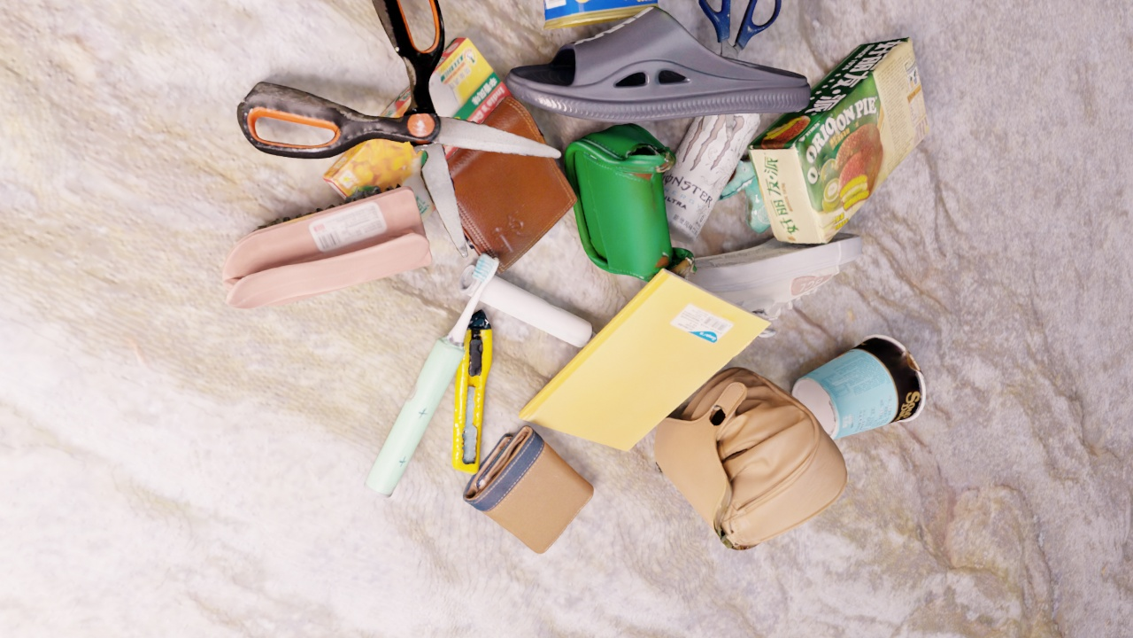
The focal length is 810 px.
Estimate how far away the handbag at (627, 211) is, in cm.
70.6
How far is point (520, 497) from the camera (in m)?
0.76
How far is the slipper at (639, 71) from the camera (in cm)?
66.8
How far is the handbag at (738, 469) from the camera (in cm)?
79.6
